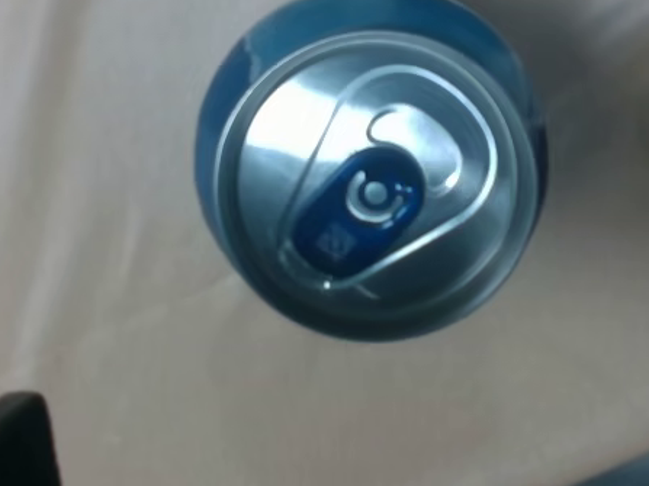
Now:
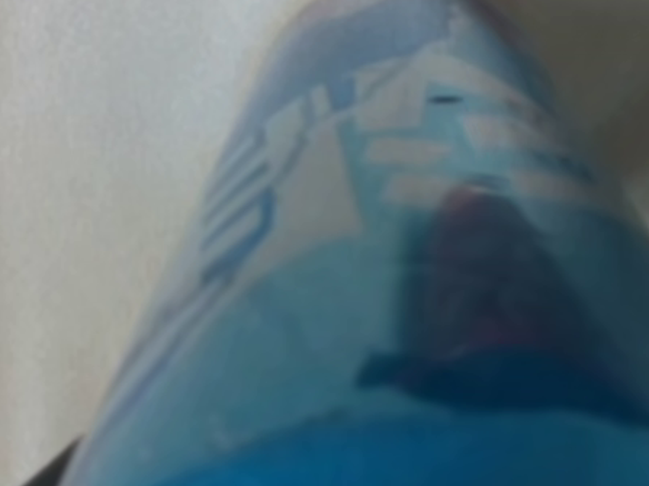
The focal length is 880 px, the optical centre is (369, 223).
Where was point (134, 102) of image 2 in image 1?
[186, 17]
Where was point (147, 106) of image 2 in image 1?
[194, 21]
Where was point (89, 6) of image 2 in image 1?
out of view
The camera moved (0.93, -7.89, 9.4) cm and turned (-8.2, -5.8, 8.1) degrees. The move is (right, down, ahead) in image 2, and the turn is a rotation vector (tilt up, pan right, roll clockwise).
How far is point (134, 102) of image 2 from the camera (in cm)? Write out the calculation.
Match in image 1: (186, 17)
Lens distortion: small
With the camera's turn undone = (186, 17) rotated by (8.2, 5.8, -8.1) degrees = (235, -93)
Parallax in y = -93 - 102 = -195 px
Pixels from centre = -93 - 223 = -316 px
Depth = (focal length · move down - pixels from centre · move ahead) / parallax = (880 · (-7.89) - (-316) · 9.4) / (-195) = (-6943.2 - (-2970.4)) / (-195) = -3972.8 / (-195) = 20.4 cm
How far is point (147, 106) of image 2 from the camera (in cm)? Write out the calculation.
Match in image 1: (194, 21)
Lens distortion: small
With the camera's turn undone = (194, 21) rotated by (8.2, 5.8, -8.1) degrees = (243, -90)
Parallax in y = -90 - 106 = -196 px
Pixels from centre = -90 - 223 = -313 px
Depth = (focal length · move down - pixels from centre · move ahead) / parallax = (880 · (-7.89) - (-313) · 9.4) / (-196) = (-6943.2 - (-2942.2)) / (-196) = -4001 / (-196) = 20.4 cm
